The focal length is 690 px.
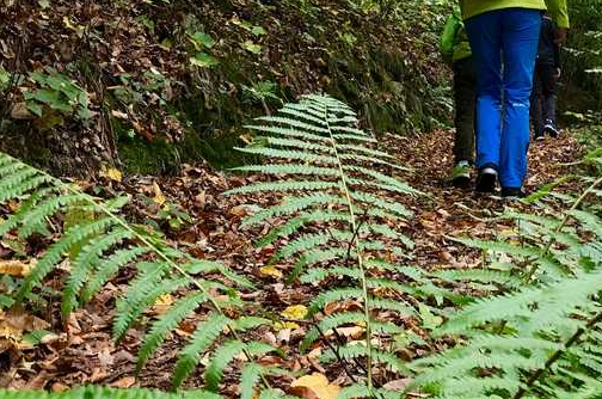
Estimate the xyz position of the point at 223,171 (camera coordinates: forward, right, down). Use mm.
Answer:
(5052, -539, -205)

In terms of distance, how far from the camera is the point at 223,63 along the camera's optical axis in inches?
231

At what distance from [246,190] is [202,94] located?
3.66 m

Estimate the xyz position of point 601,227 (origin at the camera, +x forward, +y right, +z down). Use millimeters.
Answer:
(1718, 781, 74)

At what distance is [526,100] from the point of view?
4737 millimetres

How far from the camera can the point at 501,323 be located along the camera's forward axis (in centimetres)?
171

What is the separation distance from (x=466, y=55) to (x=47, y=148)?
347 cm

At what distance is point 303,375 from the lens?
2437mm

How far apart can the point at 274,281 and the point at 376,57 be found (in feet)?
18.1

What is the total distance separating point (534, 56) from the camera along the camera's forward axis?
4770 millimetres

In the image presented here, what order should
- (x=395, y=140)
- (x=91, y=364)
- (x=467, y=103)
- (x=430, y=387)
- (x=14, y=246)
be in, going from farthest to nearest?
(x=395, y=140)
(x=467, y=103)
(x=14, y=246)
(x=91, y=364)
(x=430, y=387)

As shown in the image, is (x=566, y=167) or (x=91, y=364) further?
(x=566, y=167)

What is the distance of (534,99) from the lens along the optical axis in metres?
7.45

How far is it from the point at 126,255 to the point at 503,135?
3673mm

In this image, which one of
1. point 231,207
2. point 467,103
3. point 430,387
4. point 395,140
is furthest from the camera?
point 395,140

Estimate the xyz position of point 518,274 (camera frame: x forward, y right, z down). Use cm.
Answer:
(177, 58, 20)

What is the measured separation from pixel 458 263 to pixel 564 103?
10705 mm

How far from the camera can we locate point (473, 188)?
5520mm

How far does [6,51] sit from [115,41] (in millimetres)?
1024

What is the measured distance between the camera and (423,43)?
33.9ft

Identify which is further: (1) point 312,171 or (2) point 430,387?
(1) point 312,171

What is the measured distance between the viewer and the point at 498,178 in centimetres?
509

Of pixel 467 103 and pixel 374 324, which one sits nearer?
pixel 374 324
